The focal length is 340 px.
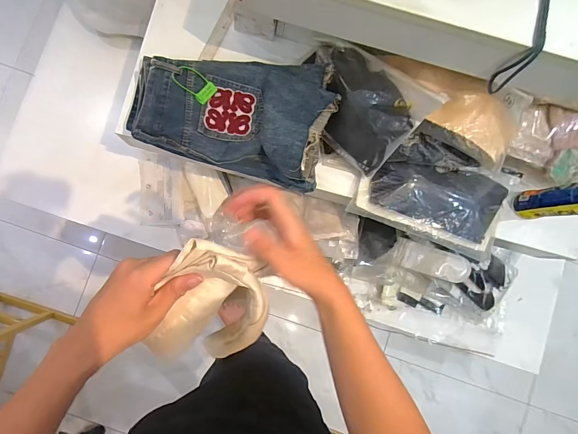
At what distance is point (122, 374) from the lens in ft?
4.02

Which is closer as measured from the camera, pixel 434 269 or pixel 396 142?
pixel 396 142

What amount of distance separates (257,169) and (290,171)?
108mm

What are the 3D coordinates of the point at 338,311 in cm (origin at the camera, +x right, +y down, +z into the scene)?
(5.0, 10.1, 36.7)

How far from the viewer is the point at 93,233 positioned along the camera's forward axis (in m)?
1.26

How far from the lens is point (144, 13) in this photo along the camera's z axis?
0.89 meters

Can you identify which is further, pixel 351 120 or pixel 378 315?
pixel 378 315

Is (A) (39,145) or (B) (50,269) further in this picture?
(B) (50,269)

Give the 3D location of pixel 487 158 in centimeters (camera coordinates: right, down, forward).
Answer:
(37.9, -11.3, 69.8)

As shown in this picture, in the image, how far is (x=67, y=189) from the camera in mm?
972

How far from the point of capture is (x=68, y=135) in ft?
3.20

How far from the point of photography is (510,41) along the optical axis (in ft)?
1.76

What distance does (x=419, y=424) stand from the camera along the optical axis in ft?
1.19

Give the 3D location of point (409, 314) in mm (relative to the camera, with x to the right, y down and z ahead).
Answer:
(356, 294, 1055)

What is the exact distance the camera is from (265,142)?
645 mm

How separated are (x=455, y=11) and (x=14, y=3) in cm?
167.6

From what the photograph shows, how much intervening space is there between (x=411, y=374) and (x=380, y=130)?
1107mm

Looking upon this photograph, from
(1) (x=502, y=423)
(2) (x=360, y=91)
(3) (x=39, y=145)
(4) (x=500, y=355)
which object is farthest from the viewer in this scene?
(1) (x=502, y=423)

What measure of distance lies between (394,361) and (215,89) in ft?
4.14

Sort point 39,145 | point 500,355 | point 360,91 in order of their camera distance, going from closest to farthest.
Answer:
1. point 360,91
2. point 39,145
3. point 500,355

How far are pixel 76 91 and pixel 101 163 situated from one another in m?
0.24

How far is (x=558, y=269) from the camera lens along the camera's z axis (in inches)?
44.03

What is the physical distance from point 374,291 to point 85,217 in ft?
3.00
